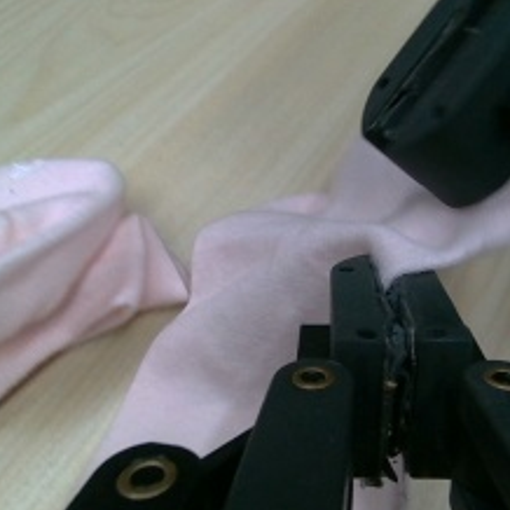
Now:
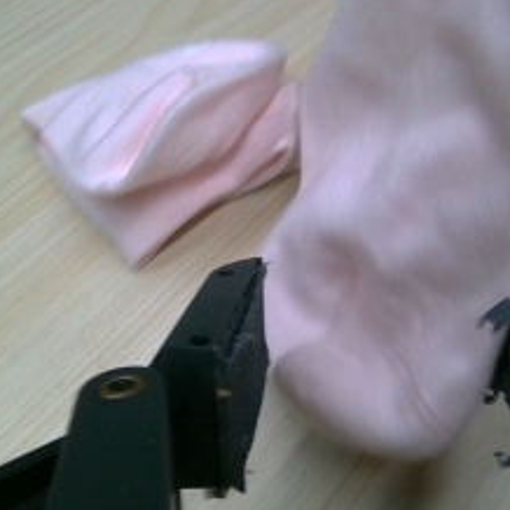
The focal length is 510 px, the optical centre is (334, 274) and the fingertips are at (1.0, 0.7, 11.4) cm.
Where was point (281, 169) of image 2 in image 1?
[129, 316]
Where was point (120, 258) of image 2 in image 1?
out of view
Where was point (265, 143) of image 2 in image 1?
[103, 294]
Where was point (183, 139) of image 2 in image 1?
out of view
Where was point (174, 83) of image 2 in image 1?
out of view
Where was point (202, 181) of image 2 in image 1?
[26, 343]
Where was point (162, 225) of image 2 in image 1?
out of view
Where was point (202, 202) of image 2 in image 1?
[29, 364]
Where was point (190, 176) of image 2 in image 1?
[9, 342]
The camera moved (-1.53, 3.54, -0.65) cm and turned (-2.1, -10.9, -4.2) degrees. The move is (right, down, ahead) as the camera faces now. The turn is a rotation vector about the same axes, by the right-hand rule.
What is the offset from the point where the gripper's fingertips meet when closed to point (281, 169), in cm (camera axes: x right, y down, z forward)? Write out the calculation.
Same point in image 1: (129, 316)
Lens distortion: small
Corrected for the turn = (129, 316) rotated by (2.1, 10.9, 4.2) degrees = (233, 285)
Shift in y = 285 − 169 = 116 px
Pixels from centre = 285 − 274 = 11 px
Depth = (focal length × move down − pixels from centre × move ahead) ÷ shift = (510 × 3.54 − 11 × (-0.65)) ÷ 116 = (1805.4 − (-7.15)) ÷ 116 = 1812.55 ÷ 116 = 15.6 cm
Right of the camera = (x − centre x) × depth ÷ focal length = (281 − 334) × 15.6 ÷ 510 = -1.6 cm
Down from the camera = (y − centre y) × depth ÷ focal length = (169 − 274) × 15.6 ÷ 510 = -3.2 cm
Offset = (right, down, depth) − fingertips = (-1.6, -3.2, 15.6) − (1.0, 0.7, 11.4) = (-2.6, -3.9, 4.2) cm
If I closed now, would that point be between the fingertips? no
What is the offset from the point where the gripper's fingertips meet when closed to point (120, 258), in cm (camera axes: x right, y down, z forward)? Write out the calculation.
Same point in image 1: out of view, so can't triangulate
Depth ≈ 15.7 cm
Right of the camera = (x − centre x) × depth ÷ focal length = (120 − 334) × 15.7 ÷ 510 = -6.6 cm
Down from the camera = (y − centre y) × depth ÷ focal length = (258 − 274) × 15.7 ÷ 510 = -0.5 cm
Offset = (right, down, depth) − fingertips = (-6.6, -0.5, 15.7) − (1.0, 0.7, 11.4) = (-7.6, -1.2, 4.3) cm
If I closed now, would that point be between the fingertips? no
